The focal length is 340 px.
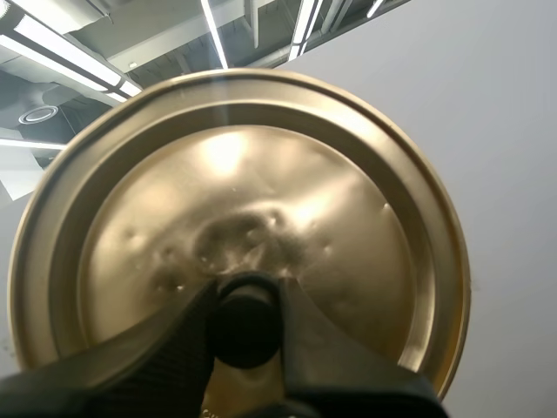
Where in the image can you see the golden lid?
(236, 200)

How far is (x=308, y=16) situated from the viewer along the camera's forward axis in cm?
177.9

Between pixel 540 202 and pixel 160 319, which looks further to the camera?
pixel 540 202

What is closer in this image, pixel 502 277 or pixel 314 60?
pixel 314 60

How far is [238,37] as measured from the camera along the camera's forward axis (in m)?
2.848

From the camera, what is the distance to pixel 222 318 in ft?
0.361

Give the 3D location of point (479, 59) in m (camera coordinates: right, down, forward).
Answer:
(0.224, -0.164, 0.381)

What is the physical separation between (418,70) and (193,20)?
99.37 inches

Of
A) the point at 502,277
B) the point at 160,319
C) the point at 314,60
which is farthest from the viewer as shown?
the point at 502,277

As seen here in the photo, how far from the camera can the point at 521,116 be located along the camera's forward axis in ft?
1.273

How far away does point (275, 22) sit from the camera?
111.51 inches

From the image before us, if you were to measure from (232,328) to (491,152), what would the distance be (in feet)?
1.291

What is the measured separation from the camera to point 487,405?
0.432 m

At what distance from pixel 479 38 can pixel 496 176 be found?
157mm

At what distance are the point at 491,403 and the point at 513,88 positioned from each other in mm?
391

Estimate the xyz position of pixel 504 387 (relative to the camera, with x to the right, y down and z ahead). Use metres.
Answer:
(0.283, 0.234, 0.429)

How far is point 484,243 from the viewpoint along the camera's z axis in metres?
0.401

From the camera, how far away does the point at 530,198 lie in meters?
0.399
